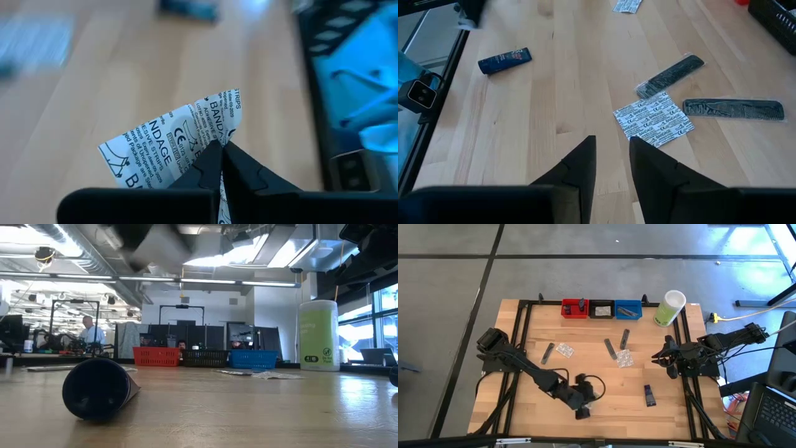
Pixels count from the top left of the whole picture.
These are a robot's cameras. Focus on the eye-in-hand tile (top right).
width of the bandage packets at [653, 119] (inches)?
about 3.6in
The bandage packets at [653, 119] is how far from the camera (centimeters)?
about 30.1cm
